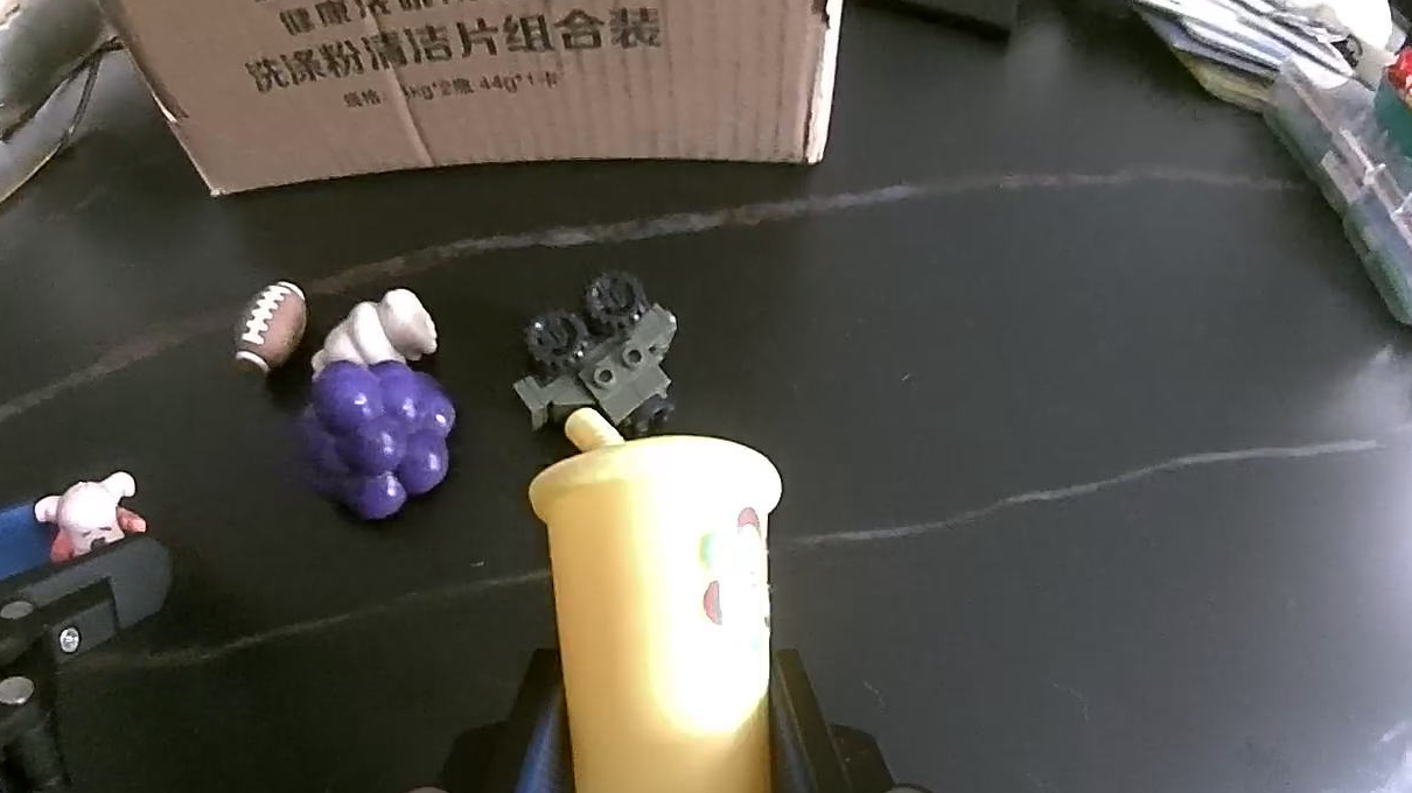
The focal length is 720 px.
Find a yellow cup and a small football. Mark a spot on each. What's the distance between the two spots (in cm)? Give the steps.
Yellow cup: at (656, 525), depth ~ 9.9 cm
Small football: at (273, 325), depth ~ 18.2 cm
Gap across the image ~ 12.3 cm
Depth gap = 18.2 - 9.9 = 8.3 cm
Straight-line distance = sqrt(gap across the image**2 + depth gap**2) = sqrt(12.3**2 + 8.3**2) = 14.8 cm
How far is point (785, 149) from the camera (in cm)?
21.0
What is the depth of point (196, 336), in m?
0.20
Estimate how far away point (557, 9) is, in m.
0.17
